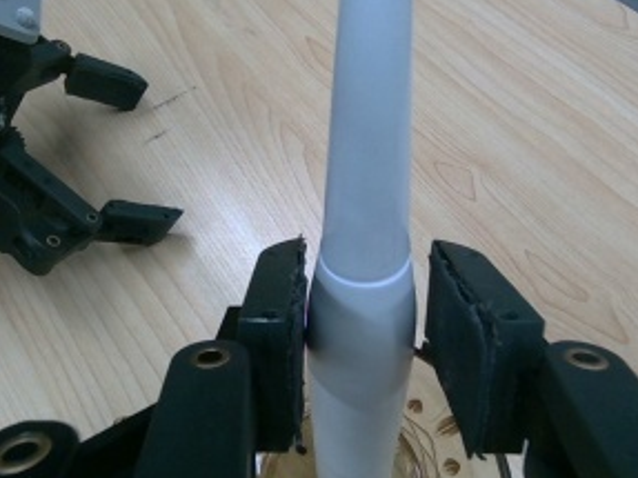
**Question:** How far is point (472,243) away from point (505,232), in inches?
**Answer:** 0.8 inches

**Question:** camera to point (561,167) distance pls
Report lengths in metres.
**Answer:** 0.265 metres

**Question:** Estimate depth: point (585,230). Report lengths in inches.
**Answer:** 9.8 inches

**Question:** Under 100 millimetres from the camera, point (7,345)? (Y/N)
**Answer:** N

